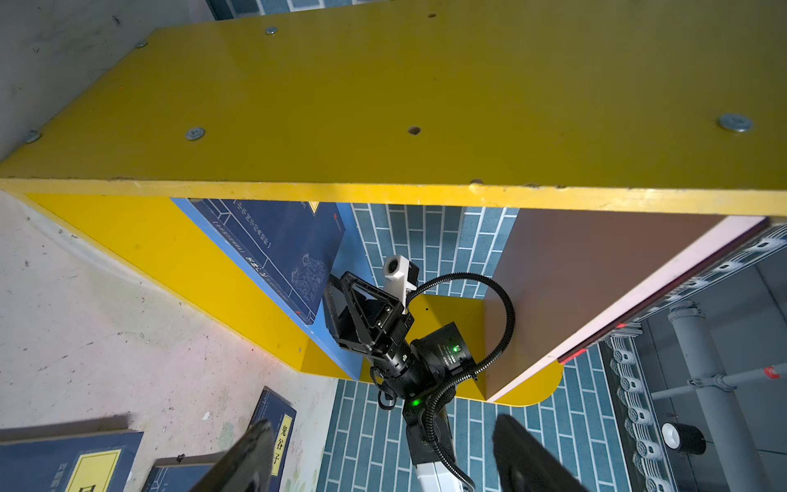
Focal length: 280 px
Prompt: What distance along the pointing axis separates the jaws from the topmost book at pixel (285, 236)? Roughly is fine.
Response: 7 inches

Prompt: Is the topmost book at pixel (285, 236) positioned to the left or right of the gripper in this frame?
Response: left

